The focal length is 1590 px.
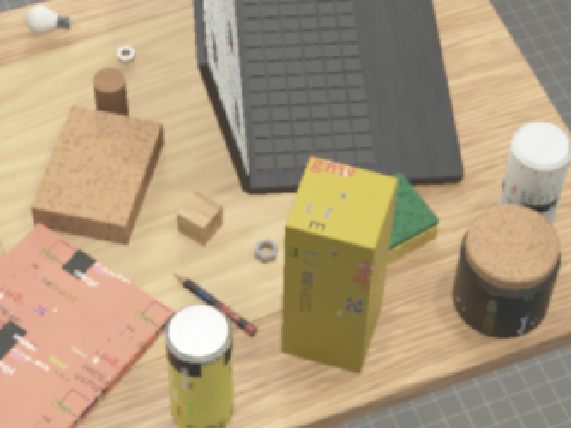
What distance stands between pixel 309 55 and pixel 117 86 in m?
0.199

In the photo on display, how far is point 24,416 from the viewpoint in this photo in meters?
1.333

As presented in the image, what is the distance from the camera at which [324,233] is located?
4.013ft

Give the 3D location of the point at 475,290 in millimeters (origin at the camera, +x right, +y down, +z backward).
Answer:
(163, 65, -1354)

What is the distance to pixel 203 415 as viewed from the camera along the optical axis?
1.308 meters

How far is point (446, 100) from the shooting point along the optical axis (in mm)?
1539

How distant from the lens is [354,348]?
52.95 inches

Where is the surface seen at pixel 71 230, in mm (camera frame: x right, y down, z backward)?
(-193, 15, -1450)

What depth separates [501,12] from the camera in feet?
8.731

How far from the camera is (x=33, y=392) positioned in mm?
1346

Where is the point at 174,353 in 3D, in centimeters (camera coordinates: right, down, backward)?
(-8.6, 10.8, -124.0)

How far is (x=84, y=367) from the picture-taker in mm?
1360

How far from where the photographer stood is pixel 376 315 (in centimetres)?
138.3
